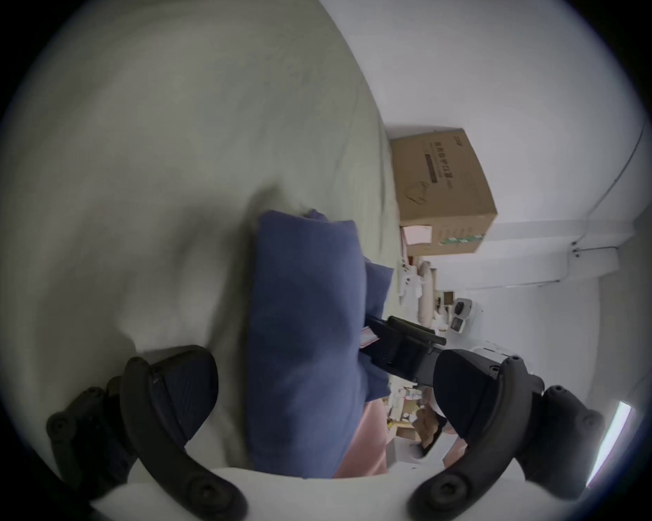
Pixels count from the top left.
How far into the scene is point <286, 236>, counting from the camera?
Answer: Roughly 3.6 inches
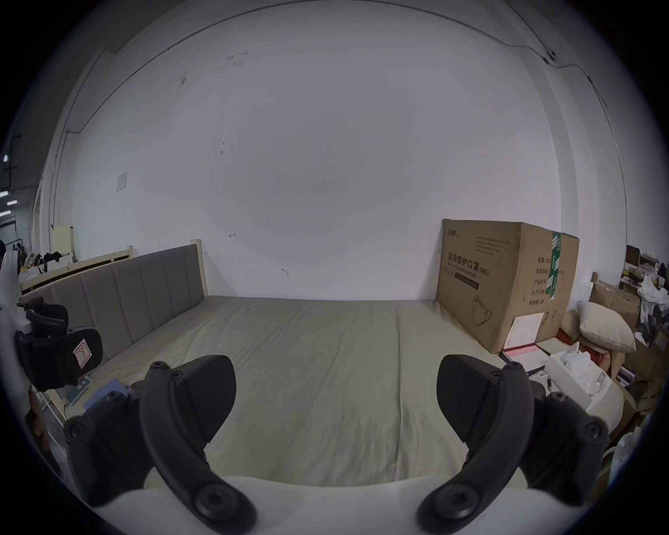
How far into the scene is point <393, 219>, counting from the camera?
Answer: Roughly 41.3 inches
